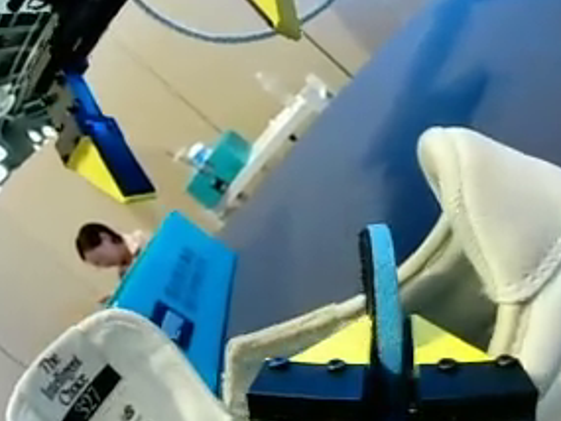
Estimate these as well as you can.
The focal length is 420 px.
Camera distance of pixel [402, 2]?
Close to 6.0 ft.

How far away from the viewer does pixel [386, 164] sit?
Looks like 1.4 ft.

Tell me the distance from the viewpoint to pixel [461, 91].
Somewhere near 1.3 ft.

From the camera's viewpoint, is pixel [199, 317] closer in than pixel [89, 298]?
Yes

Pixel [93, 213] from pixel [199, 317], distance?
Estimated: 7.6 ft.

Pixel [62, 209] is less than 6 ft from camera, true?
No

